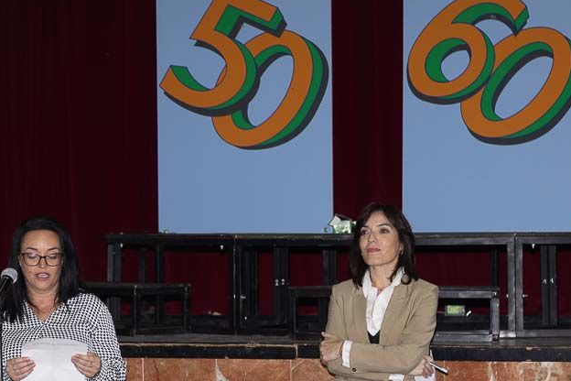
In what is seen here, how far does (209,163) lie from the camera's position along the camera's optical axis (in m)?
7.78

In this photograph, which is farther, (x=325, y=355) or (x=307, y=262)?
(x=307, y=262)

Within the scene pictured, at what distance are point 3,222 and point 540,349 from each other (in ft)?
13.5

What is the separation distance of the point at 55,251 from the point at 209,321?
2.86m

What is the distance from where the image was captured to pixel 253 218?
767 centimetres

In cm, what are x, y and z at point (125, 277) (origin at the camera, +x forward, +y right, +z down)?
(806, -99, 54)

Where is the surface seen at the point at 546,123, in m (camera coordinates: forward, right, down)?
(7.37, 1.46, -0.37)

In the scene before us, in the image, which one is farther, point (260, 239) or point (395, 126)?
point (395, 126)

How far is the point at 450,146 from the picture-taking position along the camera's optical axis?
749cm

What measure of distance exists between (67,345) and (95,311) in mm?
189

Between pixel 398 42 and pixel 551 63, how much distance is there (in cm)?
88

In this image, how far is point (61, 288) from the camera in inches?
172

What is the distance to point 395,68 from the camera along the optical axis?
7617 mm

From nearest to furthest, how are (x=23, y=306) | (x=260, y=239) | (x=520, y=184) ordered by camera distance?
(x=23, y=306) → (x=260, y=239) → (x=520, y=184)

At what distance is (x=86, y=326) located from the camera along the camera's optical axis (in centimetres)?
436

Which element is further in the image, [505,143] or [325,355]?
[505,143]

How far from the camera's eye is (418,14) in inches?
298

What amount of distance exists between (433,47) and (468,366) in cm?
273

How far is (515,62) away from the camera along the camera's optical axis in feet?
24.2

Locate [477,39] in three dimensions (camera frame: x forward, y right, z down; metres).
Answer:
(7.42, 1.08, -0.84)

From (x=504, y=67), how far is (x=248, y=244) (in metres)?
2.03

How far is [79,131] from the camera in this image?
26.6 ft

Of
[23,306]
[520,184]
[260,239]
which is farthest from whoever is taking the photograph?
[520,184]
